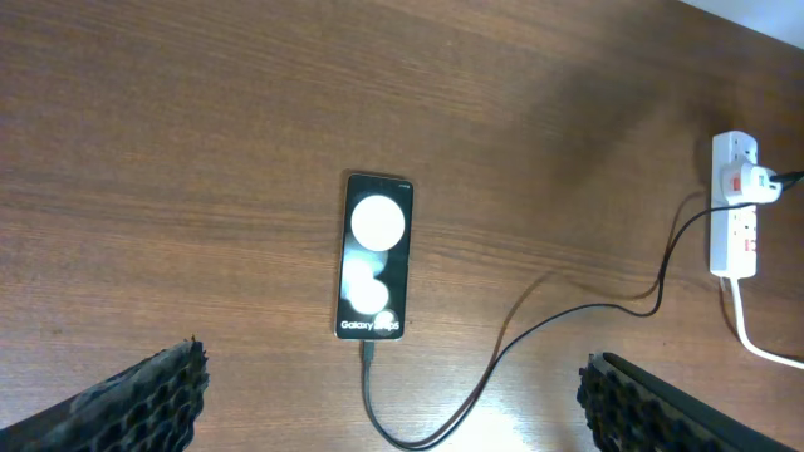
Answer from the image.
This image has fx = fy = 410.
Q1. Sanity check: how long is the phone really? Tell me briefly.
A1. Maybe 6.6 inches.

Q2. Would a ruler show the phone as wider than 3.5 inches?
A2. No.

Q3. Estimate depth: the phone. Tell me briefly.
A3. Roughly 16.5 inches.

